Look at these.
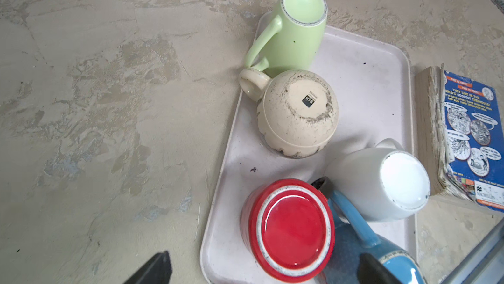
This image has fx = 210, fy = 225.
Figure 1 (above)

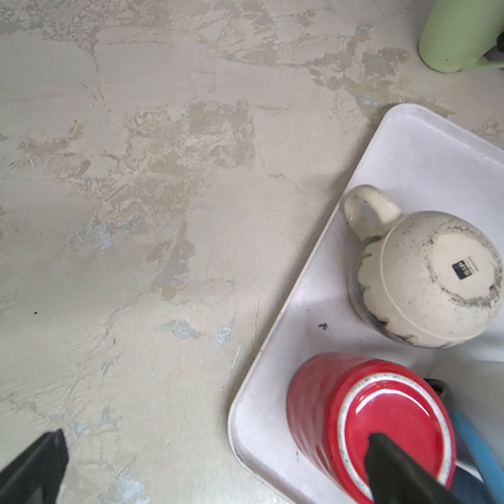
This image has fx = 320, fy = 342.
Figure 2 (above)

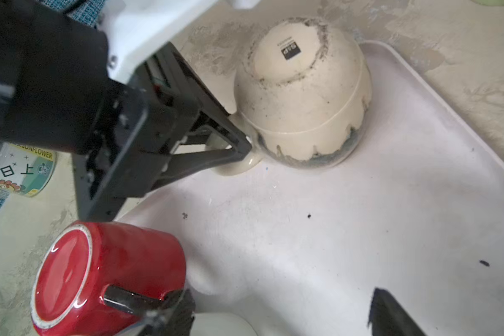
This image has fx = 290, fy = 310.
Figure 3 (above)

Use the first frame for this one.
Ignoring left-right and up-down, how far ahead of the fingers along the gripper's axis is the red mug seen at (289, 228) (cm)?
About 7.1 cm along the axis.
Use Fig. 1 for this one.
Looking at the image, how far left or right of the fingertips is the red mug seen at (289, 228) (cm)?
Estimate: 2.5 cm to the right.
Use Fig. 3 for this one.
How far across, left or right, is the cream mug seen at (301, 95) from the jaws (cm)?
Estimate: 1.5 cm to the right.
